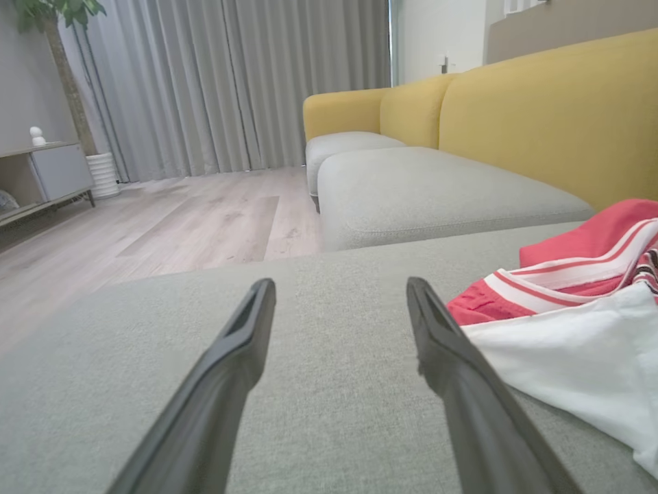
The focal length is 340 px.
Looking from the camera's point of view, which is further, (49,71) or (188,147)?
(188,147)

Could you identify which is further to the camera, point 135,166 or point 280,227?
point 135,166

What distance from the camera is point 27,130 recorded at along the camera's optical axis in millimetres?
2453

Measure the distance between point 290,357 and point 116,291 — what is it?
0.300 metres

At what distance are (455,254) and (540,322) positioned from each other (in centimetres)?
20.9

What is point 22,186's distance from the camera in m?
2.111

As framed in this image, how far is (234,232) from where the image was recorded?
176.9 cm

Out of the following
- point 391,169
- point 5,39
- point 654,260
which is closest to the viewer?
point 654,260

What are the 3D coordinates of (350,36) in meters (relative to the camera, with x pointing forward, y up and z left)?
(3.362, 2.078, -0.215)

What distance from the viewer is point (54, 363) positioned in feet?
0.995

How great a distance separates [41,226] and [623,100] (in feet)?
9.948

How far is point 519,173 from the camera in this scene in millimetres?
1005

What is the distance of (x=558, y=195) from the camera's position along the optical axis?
0.729 meters

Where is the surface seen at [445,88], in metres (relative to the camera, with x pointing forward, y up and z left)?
(1.609, 0.756, -0.556)

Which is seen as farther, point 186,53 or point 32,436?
point 186,53

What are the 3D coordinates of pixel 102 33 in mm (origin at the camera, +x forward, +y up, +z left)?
(3157, 1994, 2110)

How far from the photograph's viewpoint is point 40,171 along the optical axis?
6.960 ft

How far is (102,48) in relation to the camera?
3.198 metres

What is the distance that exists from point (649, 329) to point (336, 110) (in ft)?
9.410

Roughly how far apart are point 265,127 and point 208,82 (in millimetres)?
677

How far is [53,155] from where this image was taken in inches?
87.96

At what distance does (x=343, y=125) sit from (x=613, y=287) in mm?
2805

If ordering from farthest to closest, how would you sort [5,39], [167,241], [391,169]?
[5,39] → [167,241] → [391,169]
